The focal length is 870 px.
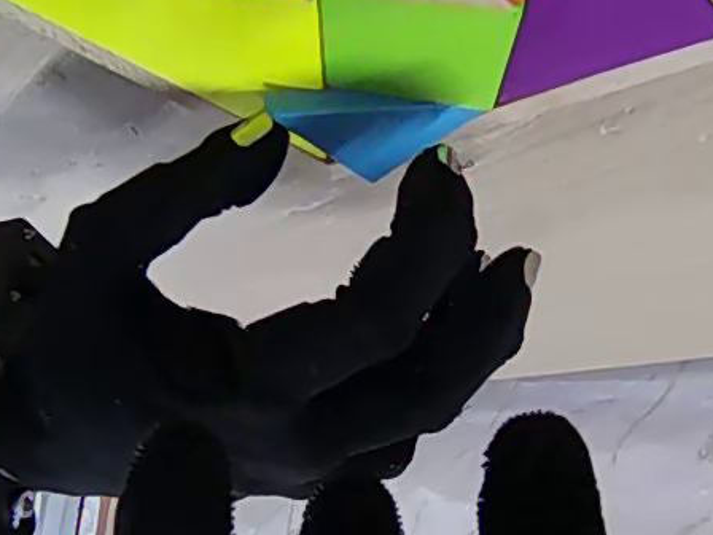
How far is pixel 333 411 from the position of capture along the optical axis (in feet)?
0.838

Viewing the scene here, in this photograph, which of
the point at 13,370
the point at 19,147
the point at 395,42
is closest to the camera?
the point at 395,42

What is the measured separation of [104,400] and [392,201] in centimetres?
16.1

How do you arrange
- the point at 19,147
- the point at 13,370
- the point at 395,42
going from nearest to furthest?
the point at 395,42
the point at 13,370
the point at 19,147

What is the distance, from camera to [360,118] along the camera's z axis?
263 mm

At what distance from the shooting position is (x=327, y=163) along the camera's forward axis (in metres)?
0.343

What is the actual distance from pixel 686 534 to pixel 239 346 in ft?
1.445

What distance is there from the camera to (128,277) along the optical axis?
0.245 m

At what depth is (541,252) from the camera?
15.75 inches

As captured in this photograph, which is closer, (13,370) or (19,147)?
(13,370)

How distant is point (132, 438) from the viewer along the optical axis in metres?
0.252

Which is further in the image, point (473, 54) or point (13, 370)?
point (13, 370)

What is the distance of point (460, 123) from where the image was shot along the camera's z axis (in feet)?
0.881

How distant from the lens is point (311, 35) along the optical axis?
0.231 metres

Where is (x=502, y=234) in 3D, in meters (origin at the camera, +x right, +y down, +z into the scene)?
(0.064, -0.013, 0.386)

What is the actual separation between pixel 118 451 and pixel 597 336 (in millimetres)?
330

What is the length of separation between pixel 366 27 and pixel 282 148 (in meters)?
0.042

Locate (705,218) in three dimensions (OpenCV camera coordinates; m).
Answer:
(0.136, -0.018, 0.342)

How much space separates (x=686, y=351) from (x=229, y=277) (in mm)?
271

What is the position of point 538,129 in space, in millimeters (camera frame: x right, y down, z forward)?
(60, -44, 295)

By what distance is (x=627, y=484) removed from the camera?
61.0cm

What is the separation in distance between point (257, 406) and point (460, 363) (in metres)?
0.060
